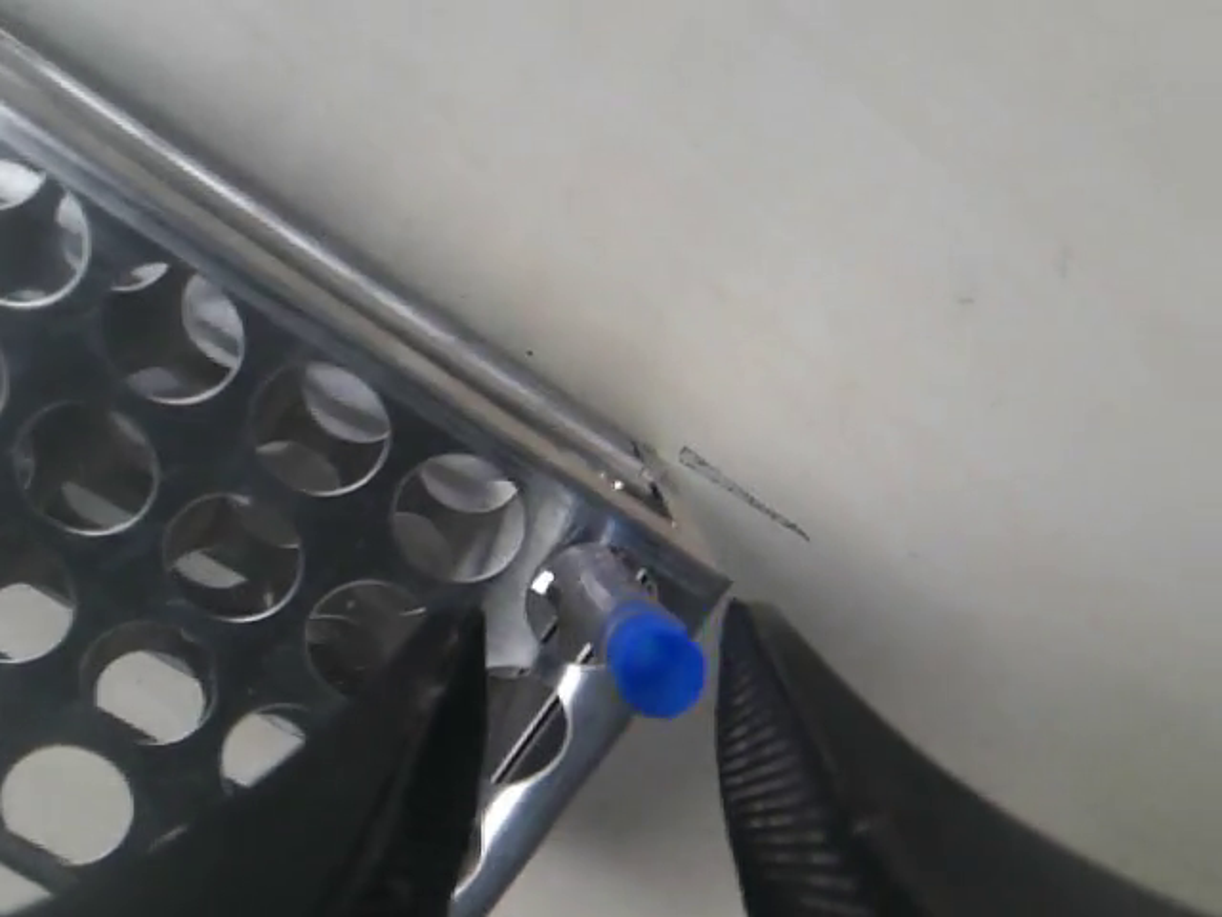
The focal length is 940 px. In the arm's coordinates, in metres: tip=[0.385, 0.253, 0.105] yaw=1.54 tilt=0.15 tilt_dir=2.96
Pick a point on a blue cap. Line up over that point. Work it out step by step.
Blue cap: pixel (659, 661)
Where the gripper would land: (602, 642)
Error right in the picture ~ 0.007 m
Error up in the picture ~ 0.000 m
Picture right, in the arm's axes = (cos(yaw), sin(yaw)) = (cos(1.54), sin(1.54)) = (0.031, 1.000)
Picture up, in the arm's axes = (-sin(yaw), cos(yaw)) = (-1.000, 0.031)
Move = error right * picture right + error up * picture up = 0.007 * (0.031, 1.000) + 0.000 * (-1.000, 0.031) = (0.000, 0.007) m
Goal = tip + move = (0.385, 0.253) + (0.000, 0.007) = (0.385, 0.260) m
Length of the move = sqrt(0.000**2 + 0.007**2) = 0.007 m
Already lined up (within 0.02 m)? 0.007 < 0.02, so yes
